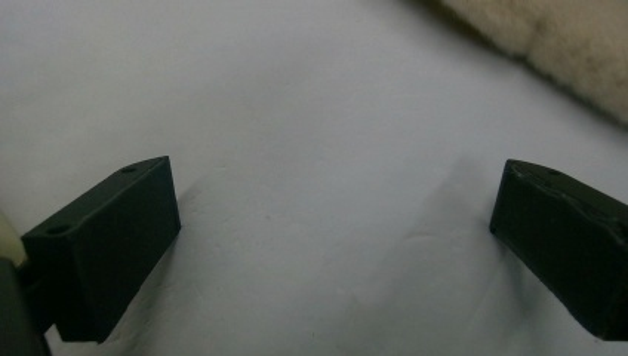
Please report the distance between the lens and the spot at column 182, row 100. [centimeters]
11.4 cm
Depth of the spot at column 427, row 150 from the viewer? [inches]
4.3 in
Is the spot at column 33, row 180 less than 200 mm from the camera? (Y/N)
Y
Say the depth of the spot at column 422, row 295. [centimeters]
9.0 cm
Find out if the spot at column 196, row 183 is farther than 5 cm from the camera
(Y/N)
Y
